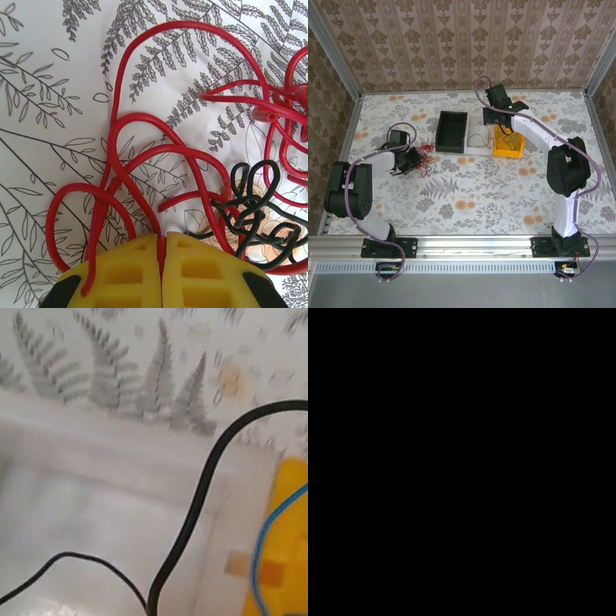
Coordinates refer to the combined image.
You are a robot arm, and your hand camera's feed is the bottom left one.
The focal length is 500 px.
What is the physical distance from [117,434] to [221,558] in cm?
4.9

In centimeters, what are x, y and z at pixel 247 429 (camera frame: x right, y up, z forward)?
(4.3, 1.5, 23.0)

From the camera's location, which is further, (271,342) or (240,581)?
(271,342)

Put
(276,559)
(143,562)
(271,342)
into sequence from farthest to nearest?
(271,342)
(143,562)
(276,559)

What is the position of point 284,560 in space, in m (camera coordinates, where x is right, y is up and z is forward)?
(0.037, -0.028, 0.139)

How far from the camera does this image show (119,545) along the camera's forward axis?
21.8 centimetres

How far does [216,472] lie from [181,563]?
7.9cm

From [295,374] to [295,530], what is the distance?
0.115m

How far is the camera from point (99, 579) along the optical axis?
0.215 meters

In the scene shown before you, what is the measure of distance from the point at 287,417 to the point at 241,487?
9.6 cm

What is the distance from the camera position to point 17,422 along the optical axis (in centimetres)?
15.6

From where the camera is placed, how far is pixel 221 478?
0.148 meters

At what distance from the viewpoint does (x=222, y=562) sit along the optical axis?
0.142 meters

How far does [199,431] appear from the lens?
23.1 cm

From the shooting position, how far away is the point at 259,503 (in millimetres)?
144

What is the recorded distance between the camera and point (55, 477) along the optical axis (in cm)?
22.6

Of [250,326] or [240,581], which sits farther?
[250,326]
